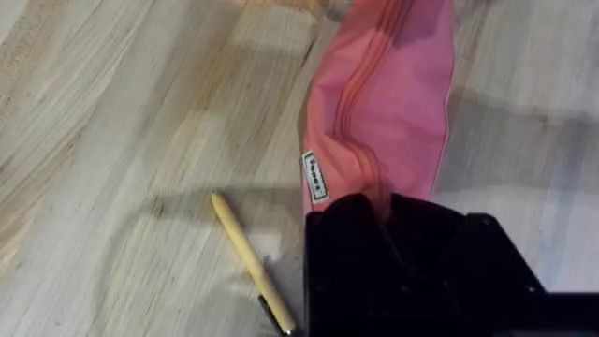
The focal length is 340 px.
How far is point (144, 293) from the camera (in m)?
0.247
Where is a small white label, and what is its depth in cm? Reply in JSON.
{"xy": [314, 178], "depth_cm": 20.9}
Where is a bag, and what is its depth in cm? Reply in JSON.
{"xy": [375, 136], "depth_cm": 20.8}
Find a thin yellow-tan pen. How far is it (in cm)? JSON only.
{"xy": [226, 215], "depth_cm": 25.3}
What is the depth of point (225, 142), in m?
0.271
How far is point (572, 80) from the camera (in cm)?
30.2
